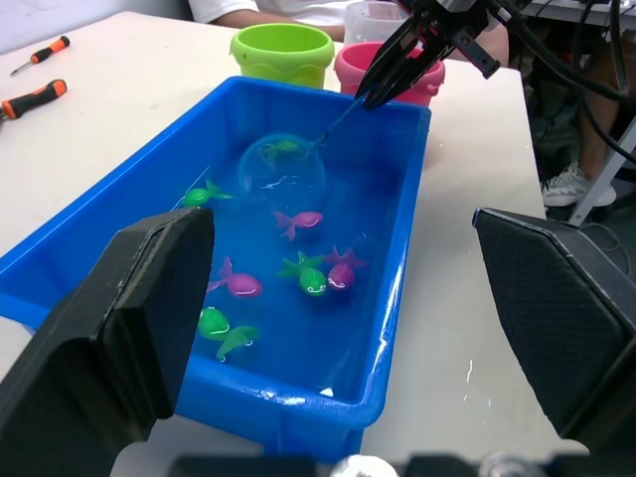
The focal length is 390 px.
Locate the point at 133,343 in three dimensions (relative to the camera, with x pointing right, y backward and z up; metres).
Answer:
(-0.028, -0.060, -0.017)

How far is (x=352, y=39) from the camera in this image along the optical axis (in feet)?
1.796

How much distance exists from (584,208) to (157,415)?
60.17 inches

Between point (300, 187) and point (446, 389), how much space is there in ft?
0.651

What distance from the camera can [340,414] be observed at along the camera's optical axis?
14.4cm

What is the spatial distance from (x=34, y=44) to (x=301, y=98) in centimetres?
60.9

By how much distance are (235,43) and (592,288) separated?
407mm

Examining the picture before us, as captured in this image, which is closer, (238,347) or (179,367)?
(179,367)

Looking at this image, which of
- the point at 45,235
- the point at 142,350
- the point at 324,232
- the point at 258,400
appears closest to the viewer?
the point at 142,350

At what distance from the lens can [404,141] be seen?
0.330 m

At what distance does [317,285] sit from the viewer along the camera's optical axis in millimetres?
252

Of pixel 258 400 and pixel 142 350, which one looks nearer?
pixel 142 350

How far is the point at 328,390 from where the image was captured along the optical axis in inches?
8.36

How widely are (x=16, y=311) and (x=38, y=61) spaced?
1.877 feet

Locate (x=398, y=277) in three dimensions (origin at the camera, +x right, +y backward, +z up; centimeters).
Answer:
(4.2, -19.8, -2.1)

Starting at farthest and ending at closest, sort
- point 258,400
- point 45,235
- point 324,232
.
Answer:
point 324,232
point 45,235
point 258,400

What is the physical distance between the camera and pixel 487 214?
0.093 meters

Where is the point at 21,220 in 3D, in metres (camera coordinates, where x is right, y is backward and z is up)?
(-0.236, -0.308, 0.013)

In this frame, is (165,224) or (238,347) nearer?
(165,224)

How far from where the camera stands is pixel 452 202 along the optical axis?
36.0 centimetres

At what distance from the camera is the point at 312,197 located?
1.093 ft

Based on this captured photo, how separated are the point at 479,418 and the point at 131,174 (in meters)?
0.261

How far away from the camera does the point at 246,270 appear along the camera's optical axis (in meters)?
0.268
